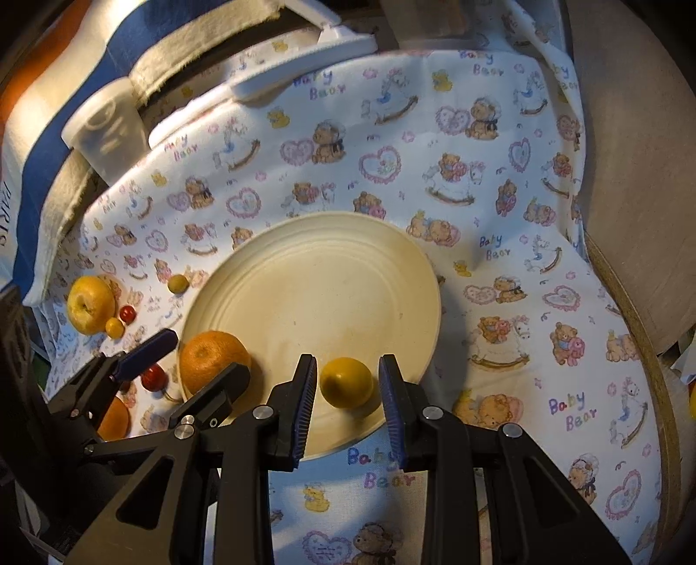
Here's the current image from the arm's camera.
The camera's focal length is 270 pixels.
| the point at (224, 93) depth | 18.7cm |
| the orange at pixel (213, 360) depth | 14.5cm |
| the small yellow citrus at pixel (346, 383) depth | 13.3cm |
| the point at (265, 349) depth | 18.5cm |
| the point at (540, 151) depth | 17.6cm |
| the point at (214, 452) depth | 6.4cm |
